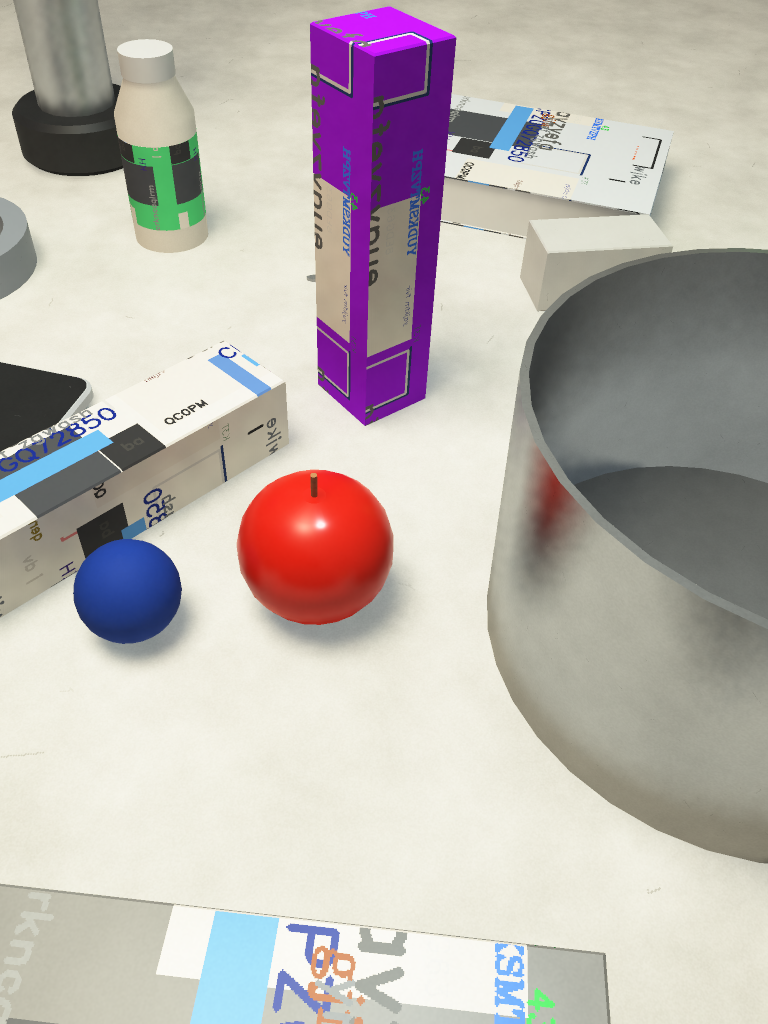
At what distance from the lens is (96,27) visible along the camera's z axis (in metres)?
0.584

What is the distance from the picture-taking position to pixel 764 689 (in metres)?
0.231

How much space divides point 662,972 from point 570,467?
0.207 metres

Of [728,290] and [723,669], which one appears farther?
[728,290]

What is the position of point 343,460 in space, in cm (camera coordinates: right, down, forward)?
(-1.9, -2.5, 42.5)

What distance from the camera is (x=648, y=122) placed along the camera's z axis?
72.3 centimetres

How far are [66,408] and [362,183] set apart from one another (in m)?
0.183

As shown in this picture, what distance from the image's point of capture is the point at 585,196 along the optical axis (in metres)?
0.557

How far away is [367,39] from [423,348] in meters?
0.144

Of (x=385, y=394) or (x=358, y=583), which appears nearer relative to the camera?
(x=358, y=583)

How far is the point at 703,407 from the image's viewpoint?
0.399 metres

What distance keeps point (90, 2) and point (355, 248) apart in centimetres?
33.9

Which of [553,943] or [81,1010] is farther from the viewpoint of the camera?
[553,943]

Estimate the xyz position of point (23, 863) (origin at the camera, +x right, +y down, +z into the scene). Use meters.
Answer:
(-0.116, 0.113, 0.285)

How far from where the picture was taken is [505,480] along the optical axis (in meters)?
0.315

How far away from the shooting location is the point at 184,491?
393mm

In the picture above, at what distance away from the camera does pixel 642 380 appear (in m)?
0.383
